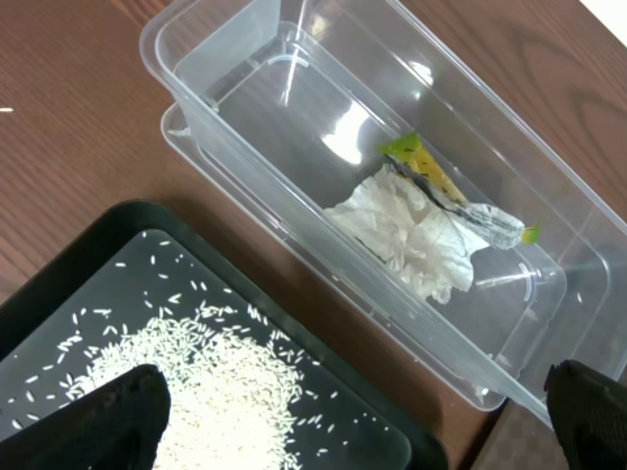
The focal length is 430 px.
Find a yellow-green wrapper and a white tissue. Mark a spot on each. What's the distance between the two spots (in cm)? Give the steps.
Yellow-green wrapper: pixel (436, 176), depth ~ 31.8 cm
White tissue: pixel (410, 235), depth ~ 29.7 cm
Offset across the image ~ 4.9 cm
Depth offset = 31.8 - 29.7 = 2.1 cm
Distance = sqrt(offset across the image**2 + depth offset**2) = sqrt(4.9**2 + 2.1**2) = 5.3 cm
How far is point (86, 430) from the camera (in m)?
0.07
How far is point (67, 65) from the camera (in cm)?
29.7
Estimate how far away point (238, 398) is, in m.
0.28
